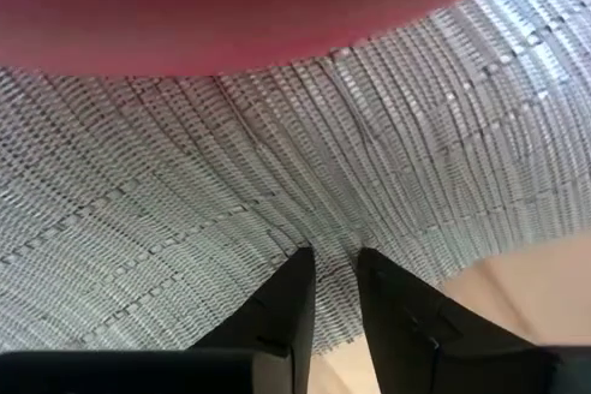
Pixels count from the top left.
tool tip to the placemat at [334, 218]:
1.9 cm.
